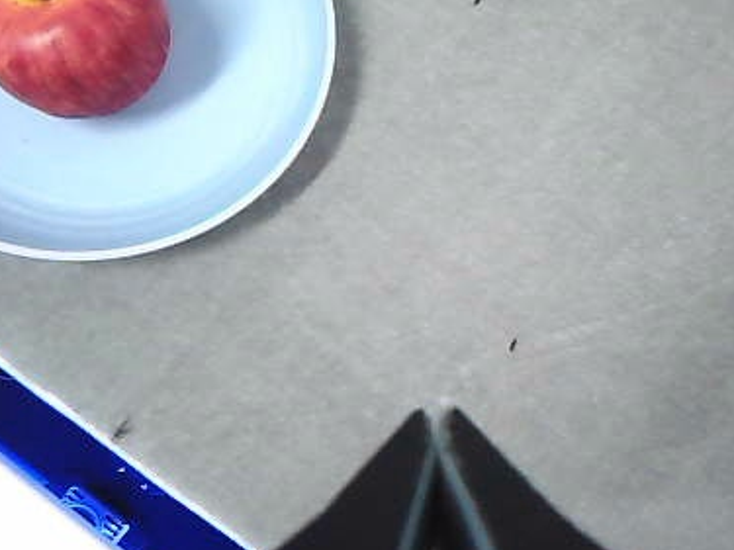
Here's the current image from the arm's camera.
the plate located at (222, 89) observed depth (millimetres):
393
point (674, 359) depth value (millimetres):
380
distance from camera to point (400, 296) (millimetres):
379
point (304, 275) depth (millimetres):
379
